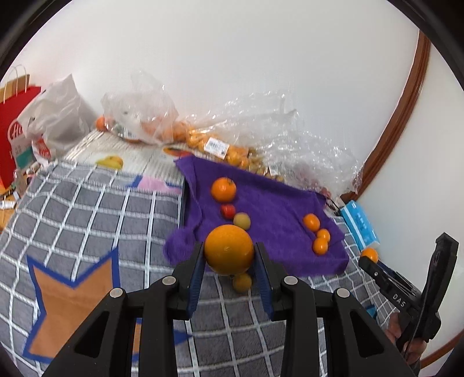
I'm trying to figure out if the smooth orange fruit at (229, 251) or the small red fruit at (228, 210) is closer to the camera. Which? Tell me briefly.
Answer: Looks like the smooth orange fruit.
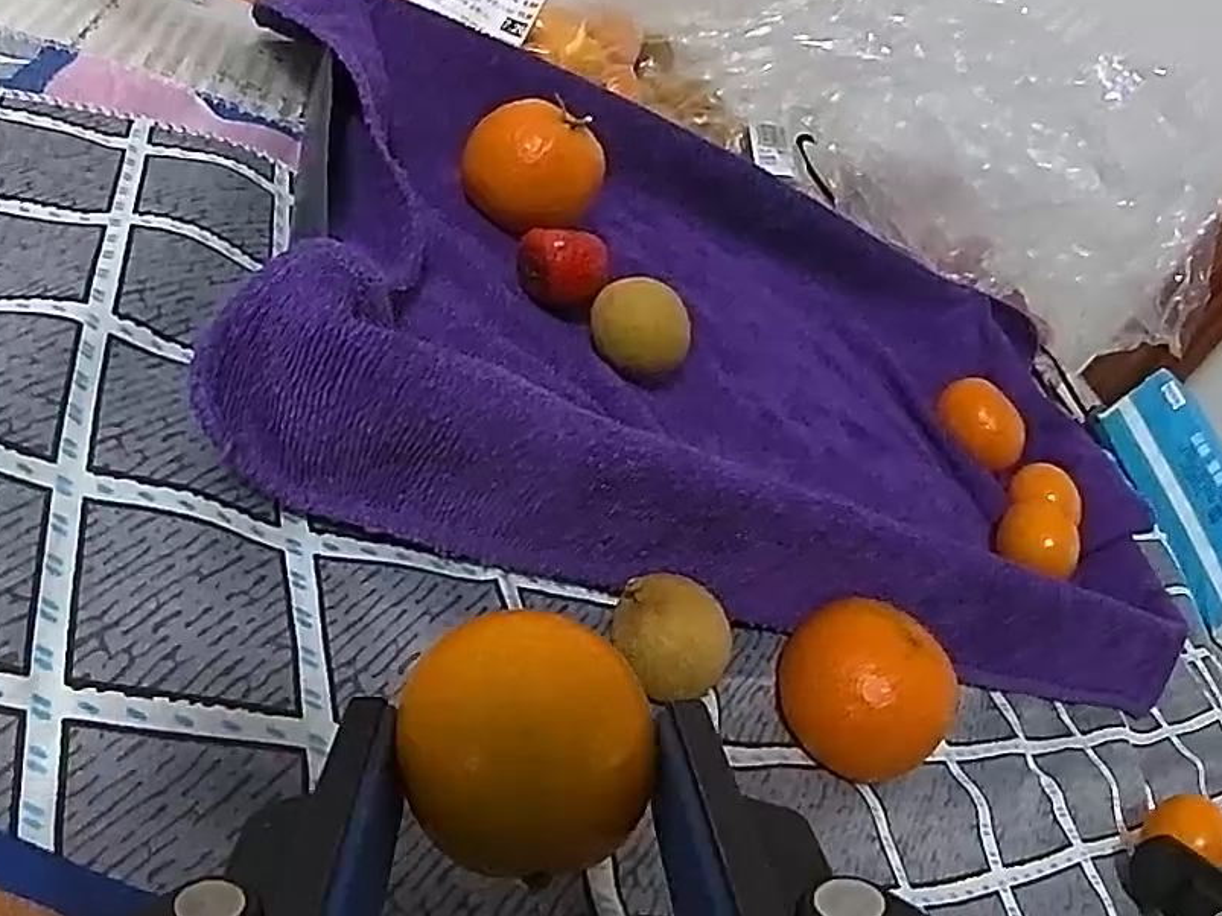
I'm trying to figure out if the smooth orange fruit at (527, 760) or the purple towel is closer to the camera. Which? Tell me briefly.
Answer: Looks like the smooth orange fruit.
